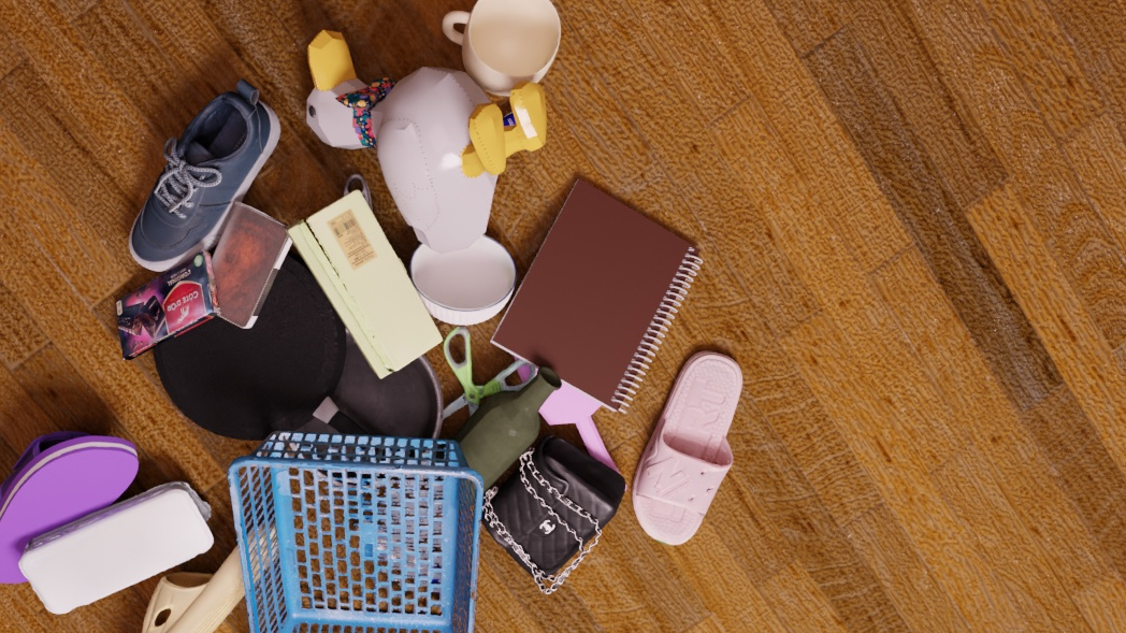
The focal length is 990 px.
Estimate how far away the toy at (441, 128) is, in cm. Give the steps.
Opposite edges: (310, 72), (546, 134)
Physical size ≈ 25.3 cm
Apparent size = √((546 − 310)² + (134 − 72)²) = 244 px
Depth = focal length × physical size ÷ apparent size = 990 × 25.3 ÷ 244 = 102.7 cm
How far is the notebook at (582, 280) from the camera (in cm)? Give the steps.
Opposite edges: (650, 218), (563, 381)
Physical size ≈ 20.7 cm
Apparent size = √((650 − 563)² + (381 − 218)²) = 185 px
Depth = focal length × physical size ÷ apparent size = 990 × 20.7 ÷ 185 = 110.8 cm
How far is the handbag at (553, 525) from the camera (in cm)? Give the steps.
Opposite edges: (510, 555), (602, 463)
Physical size ≈ 15.0 cm
Apparent size = √((602 − 510)² + (555 − 463)²) = 130 px
Depth = focal length × physical size ÷ apparent size = 990 × 15.0 ÷ 130 = 114.2 cm
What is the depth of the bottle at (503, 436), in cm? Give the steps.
Opposite edges: (554, 372), (467, 465)
Physical size ≈ 14.4 cm
Apparent size = √((554 − 467)² + (465 − 372)²) = 127 px
Depth = focal length × physical size ÷ apparent size = 990 × 14.4 ÷ 127 = 112.3 cm
